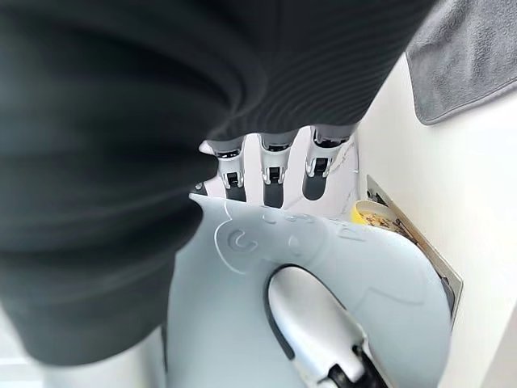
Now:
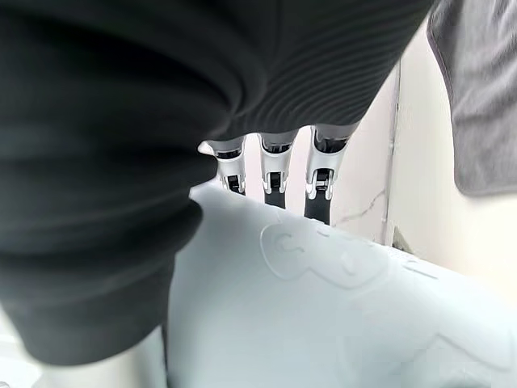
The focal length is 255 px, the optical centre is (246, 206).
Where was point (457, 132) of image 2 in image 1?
[413, 66]
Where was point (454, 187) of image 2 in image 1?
[416, 122]
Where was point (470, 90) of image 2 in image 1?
hidden
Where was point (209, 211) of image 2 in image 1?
hidden
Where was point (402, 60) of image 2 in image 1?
hidden
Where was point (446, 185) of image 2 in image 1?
[409, 121]
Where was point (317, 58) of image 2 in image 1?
on the gripper
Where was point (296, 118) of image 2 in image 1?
on the gripper
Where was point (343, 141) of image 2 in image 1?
on the gripper
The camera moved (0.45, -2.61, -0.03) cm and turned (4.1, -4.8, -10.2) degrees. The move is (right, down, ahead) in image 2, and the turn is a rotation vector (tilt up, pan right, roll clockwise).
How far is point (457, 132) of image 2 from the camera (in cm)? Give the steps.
Match in image 1: (413, 66)
Lens distortion: small
Corrected for the turn = (413, 66) rotated by (-4.1, 4.8, 10.2) degrees = (461, 115)
Shift in y = 115 - 132 = -17 px
Pixels from centre = 115 - 206 = -91 px
Depth = (focal length × move down - pixels from centre × move ahead) / shift = (255 × (-2.61) - (-91) × (-0.03)) / (-17) = (-665.55 - 2.73) / (-17) = -668.28 / (-17) = 39.3 cm
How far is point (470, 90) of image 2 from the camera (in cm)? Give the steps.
Match in image 1: hidden, so can't triangulate
Depth by eye ≈ 36.5 cm
